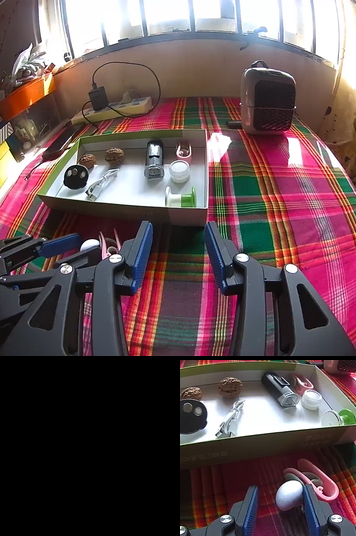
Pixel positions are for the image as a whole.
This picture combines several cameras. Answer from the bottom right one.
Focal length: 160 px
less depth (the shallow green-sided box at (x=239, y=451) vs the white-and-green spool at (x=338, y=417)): shallow green-sided box
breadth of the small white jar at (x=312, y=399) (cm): 2.7
